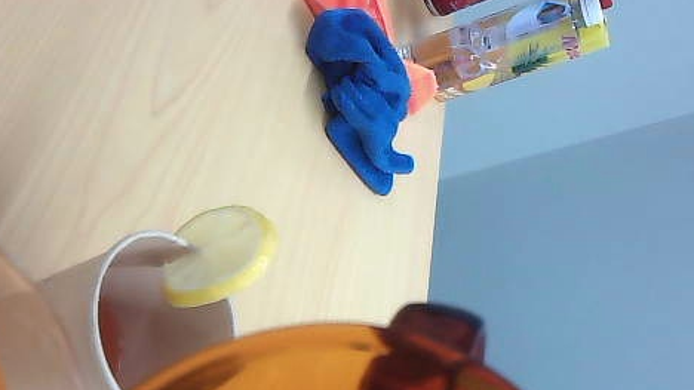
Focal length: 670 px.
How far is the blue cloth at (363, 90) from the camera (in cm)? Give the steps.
Real span ≈ 17.4 cm
Opposite edges: (344, 9), (387, 192)
Span in the image = √((387 − 344)² + (192 − 9)²) = 188 px
Depth = focal length × real span ÷ span in the image = 670 × 17.4 ÷ 188 = 62.0 cm
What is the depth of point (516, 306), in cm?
209.3
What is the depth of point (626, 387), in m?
1.775
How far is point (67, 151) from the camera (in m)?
0.349
